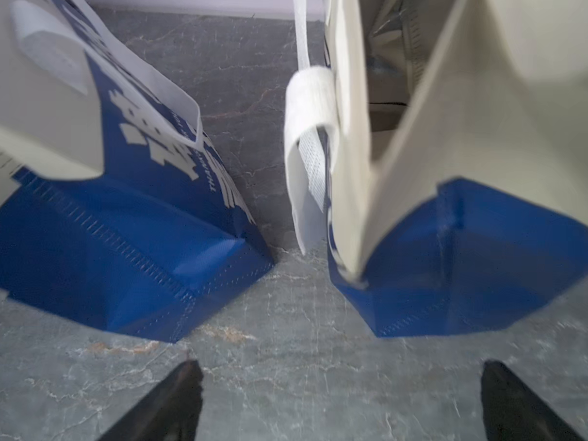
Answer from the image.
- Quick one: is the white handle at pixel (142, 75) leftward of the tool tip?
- Yes
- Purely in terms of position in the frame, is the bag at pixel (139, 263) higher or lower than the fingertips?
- In the frame, the bag at pixel (139, 263) appears higher than the fingertips.
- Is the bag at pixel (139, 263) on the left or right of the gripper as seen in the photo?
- Looks like left.
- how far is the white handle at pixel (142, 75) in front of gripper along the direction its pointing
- 7.4 inches more.
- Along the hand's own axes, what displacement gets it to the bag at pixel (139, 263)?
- Move the gripper 5.2 inches to the left, 1.8 inches down and 4.4 inches forward.
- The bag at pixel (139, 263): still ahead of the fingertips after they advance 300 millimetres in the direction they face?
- No
